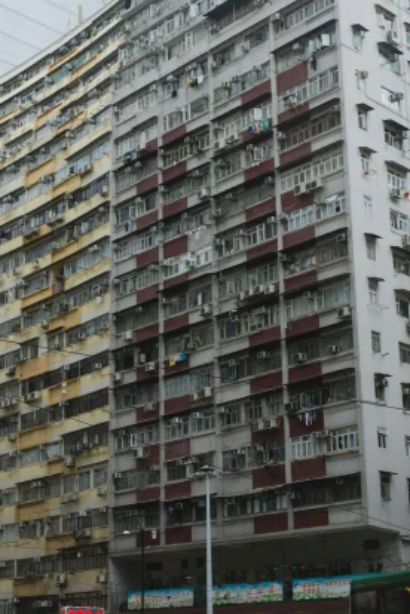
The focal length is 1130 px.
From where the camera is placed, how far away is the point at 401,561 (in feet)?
170

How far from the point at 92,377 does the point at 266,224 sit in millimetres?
16273

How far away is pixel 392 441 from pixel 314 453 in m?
3.69

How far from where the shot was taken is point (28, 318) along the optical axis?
75551 millimetres

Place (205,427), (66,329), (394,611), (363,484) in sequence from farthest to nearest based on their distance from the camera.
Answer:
(66,329) > (205,427) > (363,484) > (394,611)

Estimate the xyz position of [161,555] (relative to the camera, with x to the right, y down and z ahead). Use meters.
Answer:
(-2.44, 13.75, 63.36)

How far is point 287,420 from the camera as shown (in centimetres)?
5572

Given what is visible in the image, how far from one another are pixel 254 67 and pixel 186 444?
69.0ft

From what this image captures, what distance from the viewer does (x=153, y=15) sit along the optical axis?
72275 millimetres

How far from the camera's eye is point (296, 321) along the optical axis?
5608 cm

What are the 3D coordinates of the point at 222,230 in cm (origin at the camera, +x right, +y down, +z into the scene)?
(93, -418, 6197)

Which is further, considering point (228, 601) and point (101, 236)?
point (101, 236)

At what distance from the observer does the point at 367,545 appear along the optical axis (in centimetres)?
5339

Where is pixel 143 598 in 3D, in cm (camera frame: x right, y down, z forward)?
(-328, 1544, 6069)

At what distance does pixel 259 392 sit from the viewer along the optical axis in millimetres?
57613

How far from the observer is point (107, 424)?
67.1 m

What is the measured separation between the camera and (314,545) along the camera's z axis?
5591 cm

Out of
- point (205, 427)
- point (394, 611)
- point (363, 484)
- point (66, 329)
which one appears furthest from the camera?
point (66, 329)

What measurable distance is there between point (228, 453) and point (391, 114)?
19.4 meters

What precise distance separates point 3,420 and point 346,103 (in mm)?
32836

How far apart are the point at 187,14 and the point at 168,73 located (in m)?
3.85

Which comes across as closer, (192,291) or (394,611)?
(394,611)

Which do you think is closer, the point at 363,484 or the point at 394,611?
the point at 394,611
